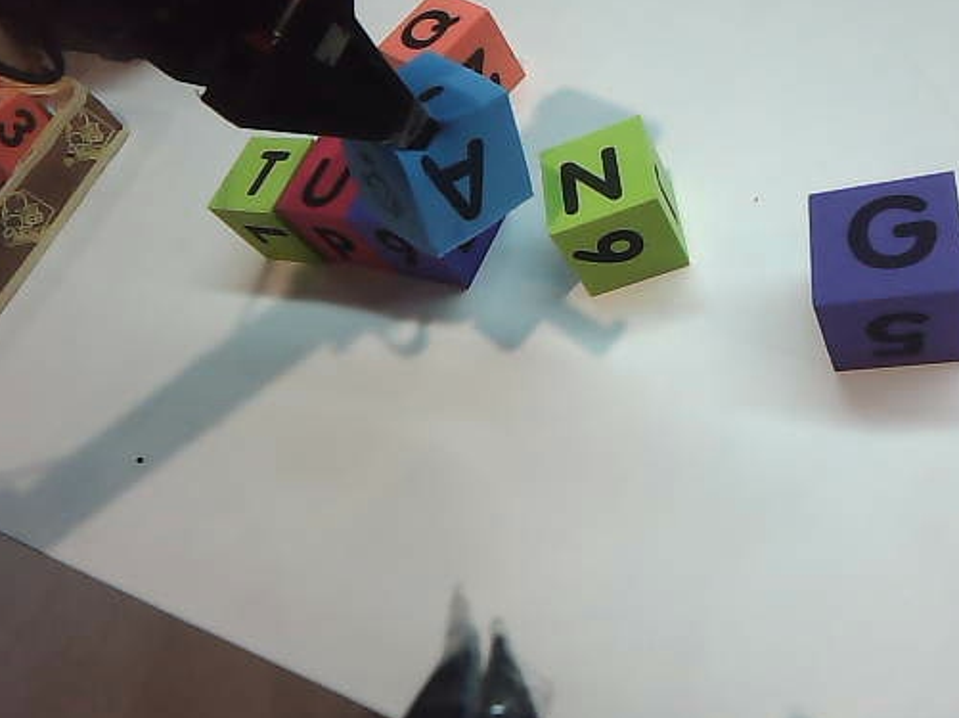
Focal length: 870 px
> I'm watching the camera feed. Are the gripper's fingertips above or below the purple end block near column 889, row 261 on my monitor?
Below.
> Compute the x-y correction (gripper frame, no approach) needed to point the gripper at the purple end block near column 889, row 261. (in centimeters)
11.8 centimeters right, then 6.1 centimeters down.
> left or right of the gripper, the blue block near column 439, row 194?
Left.
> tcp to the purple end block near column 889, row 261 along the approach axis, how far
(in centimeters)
About 20.6 centimeters.
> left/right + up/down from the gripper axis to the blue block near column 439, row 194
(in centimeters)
4.2 centimeters left, then 5.0 centimeters down.
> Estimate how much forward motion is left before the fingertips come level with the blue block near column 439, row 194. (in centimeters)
About 23.4 centimeters.
